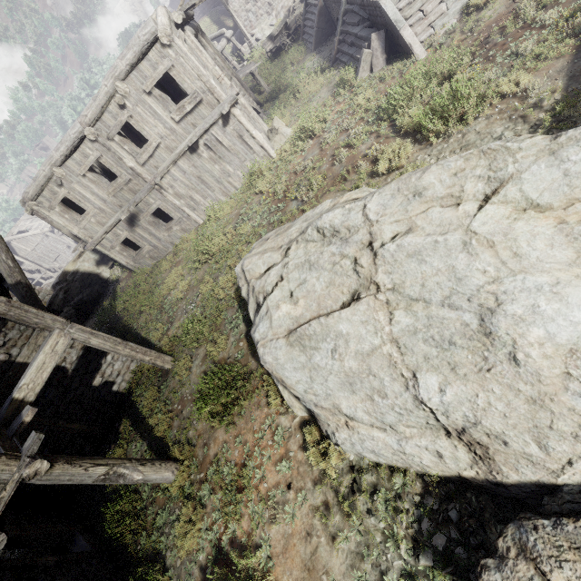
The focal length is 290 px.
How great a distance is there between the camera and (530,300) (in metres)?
2.90

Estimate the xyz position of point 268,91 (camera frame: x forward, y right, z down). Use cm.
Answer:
(1825, -140, -1252)

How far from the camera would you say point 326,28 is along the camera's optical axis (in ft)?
52.4

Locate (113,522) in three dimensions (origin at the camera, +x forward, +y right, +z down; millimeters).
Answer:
(6727, -4110, 5371)

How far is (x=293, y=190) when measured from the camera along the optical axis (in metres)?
10.0

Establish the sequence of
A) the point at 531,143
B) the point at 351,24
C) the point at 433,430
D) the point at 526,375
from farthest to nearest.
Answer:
the point at 351,24, the point at 433,430, the point at 531,143, the point at 526,375

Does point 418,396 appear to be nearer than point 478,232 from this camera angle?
No

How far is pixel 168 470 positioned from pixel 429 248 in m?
6.91

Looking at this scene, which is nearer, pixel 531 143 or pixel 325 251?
pixel 531 143

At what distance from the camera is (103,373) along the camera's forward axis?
9828 millimetres

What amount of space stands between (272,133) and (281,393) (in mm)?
11667

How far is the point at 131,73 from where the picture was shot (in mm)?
9789

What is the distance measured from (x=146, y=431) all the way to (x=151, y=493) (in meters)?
1.77

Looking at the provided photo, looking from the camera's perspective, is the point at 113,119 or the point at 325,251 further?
the point at 113,119

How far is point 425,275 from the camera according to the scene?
351 centimetres

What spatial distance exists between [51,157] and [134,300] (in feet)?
20.6

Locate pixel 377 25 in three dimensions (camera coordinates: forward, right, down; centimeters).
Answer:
(1069, 319, -974)

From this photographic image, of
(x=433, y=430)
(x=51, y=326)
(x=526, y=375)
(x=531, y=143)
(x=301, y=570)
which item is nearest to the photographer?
(x=526, y=375)

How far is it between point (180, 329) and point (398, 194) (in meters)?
7.89

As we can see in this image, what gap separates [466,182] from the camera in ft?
11.1

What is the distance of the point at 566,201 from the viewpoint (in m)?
2.91

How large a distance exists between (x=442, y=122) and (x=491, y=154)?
4815 mm

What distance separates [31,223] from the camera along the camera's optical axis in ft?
142
